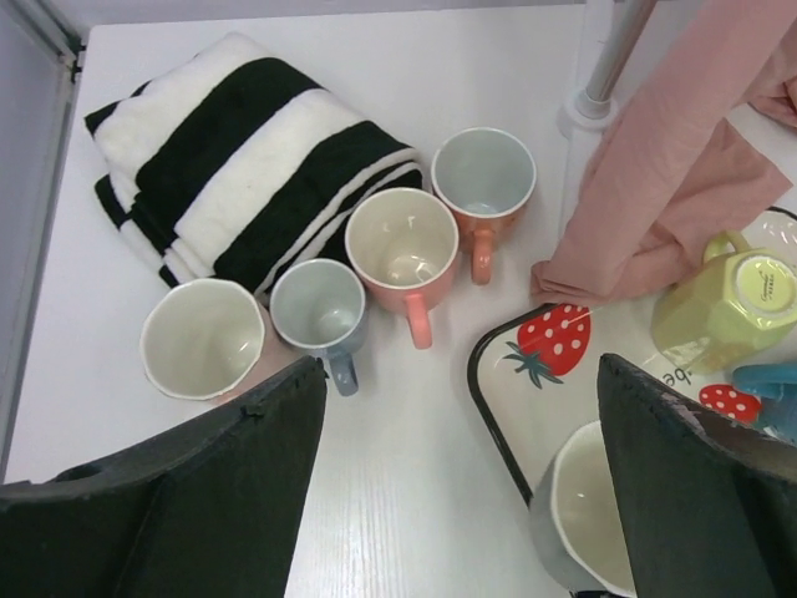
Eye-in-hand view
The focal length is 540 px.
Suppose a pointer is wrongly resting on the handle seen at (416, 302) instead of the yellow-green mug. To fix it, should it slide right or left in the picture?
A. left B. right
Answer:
B. right
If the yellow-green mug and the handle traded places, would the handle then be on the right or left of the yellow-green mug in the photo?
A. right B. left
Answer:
A. right
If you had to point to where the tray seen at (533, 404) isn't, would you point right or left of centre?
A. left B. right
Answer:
A. left
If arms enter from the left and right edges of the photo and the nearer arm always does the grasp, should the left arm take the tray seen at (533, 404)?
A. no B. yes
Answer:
A. no
